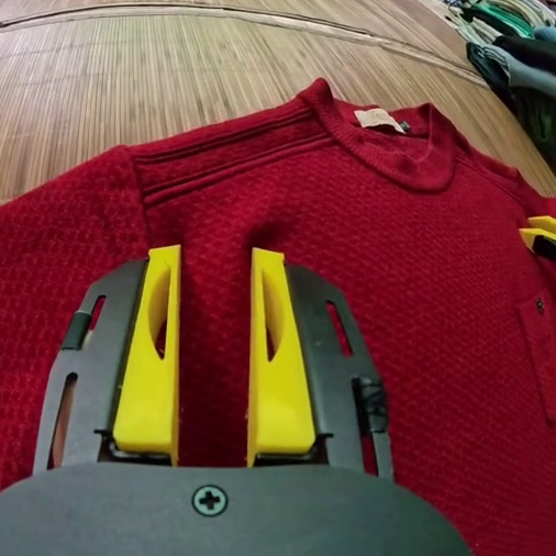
### Please report the distance between the lens and the spot at 292,71.
~291 mm

### Is the spot at 418,42 at less than 900 mm from the camera?
yes

### When you look at this photo, can you tell me which of the two, the spot at 336,382 or the spot at 63,133, is positioned farther away from the camera that took it?
the spot at 63,133

### Please report the distance between the lens and the spot at 296,35.
~339 mm

### Any idea how far the spot at 292,71 is from the spot at 418,42?
~456 mm

